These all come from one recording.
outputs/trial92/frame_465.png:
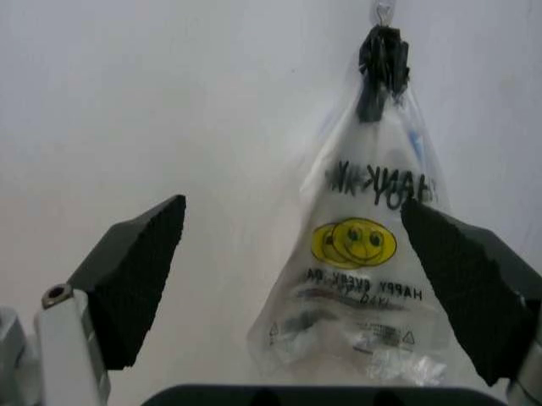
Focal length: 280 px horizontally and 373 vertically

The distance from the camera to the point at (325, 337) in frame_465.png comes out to 50.0 cm.
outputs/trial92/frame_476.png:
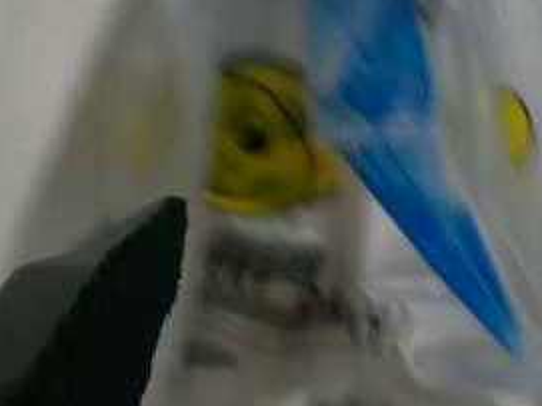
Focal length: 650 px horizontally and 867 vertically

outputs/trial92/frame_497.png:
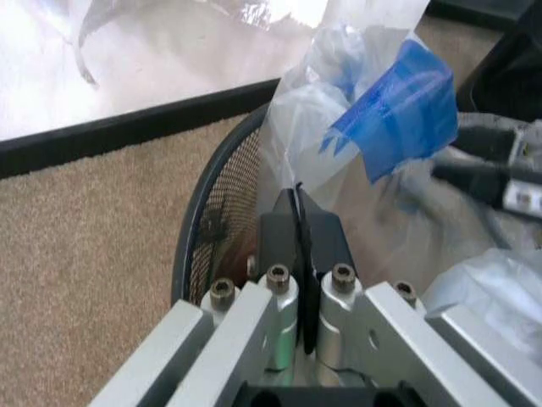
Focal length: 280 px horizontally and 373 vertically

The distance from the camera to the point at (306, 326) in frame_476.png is 39.1 cm.
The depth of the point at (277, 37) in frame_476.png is 35.6 cm.
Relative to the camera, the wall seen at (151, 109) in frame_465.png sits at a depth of 39.4 cm.
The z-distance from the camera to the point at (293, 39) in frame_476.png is 35.7 cm.
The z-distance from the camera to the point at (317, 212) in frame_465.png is 45.3 cm.
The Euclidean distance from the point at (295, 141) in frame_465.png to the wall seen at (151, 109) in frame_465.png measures 21.8 cm.
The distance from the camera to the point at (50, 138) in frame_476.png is 35.1 cm.
